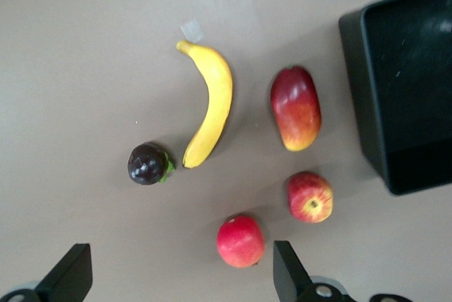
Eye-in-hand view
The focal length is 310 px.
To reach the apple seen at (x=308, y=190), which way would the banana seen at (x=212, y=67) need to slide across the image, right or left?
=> right
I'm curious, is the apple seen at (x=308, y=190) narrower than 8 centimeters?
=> yes
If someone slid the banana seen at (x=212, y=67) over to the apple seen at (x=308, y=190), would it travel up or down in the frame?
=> down
